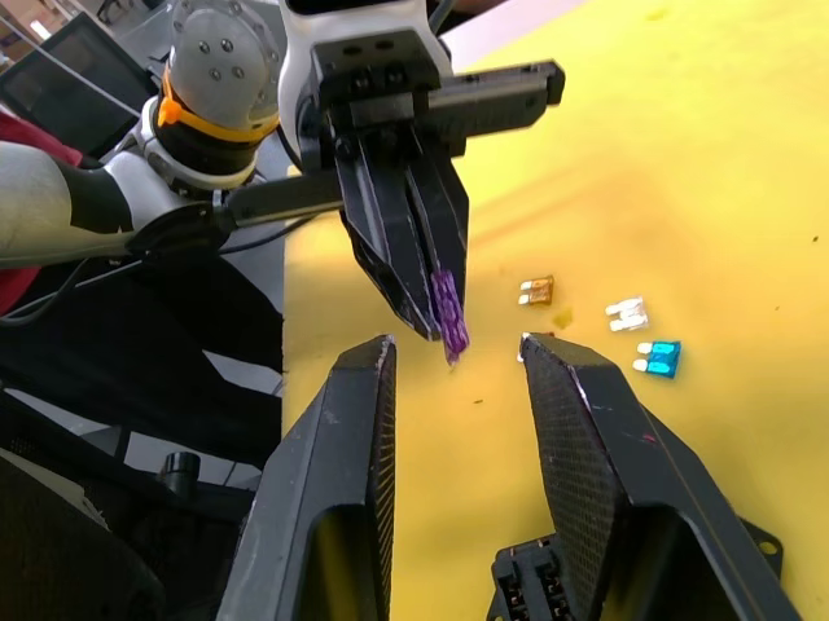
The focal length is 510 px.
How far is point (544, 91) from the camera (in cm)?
17.1
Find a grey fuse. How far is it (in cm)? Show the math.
Location: (627, 312)
Edges: (610, 320), (645, 311)
Apparent size = √((645 - 610)² + (320 - 311)²) = 36 px
Actual size ≈ 1.8 cm
Depth = focal length · actual size / apparent size = 510 · 1.8 / 36 = 25.5 cm
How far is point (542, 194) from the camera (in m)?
0.336
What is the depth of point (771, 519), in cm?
18.5
